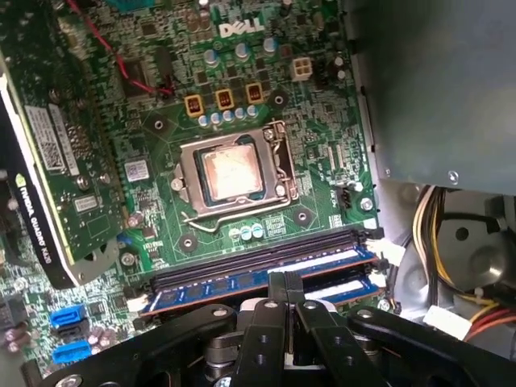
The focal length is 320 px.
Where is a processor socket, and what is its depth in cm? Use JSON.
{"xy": [239, 172], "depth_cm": 19.5}
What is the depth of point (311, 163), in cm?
20.4
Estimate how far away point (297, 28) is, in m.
0.193
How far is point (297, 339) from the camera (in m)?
0.117
